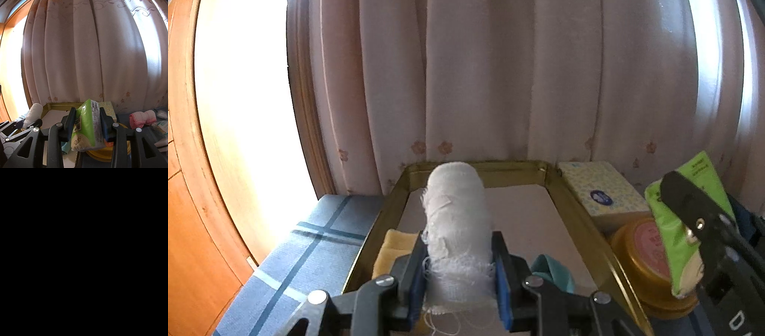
> For this image, determine the depth of the pink towel at column 142, row 119. Give it in centimeters.
17.6
> Give me the depth of the green tissue pack at column 87, row 124. Give it in centimeters.
8.1
> Who's farther from the camera here, the point at column 99, row 121 or the point at column 42, row 133?
point at column 99, row 121
> Give me the direct distance from the green tissue pack at column 87, row 124 to the pink towel at column 142, row 119. Give it in centimeters.
20.8
> Report the depth value at the point at column 61, row 46. Give it in centimeters.
27.8
> Give the depth of the point at column 41, row 103 relative to the camera. Give it in centimeters.
35.7
> Could you tell me how far apart the point at column 61, row 46 and the point at column 41, row 103 really are in centimeters?
28.3
> If I'm looking through this camera, how far away is the point at column 147, row 76 in centimeters?
23.7
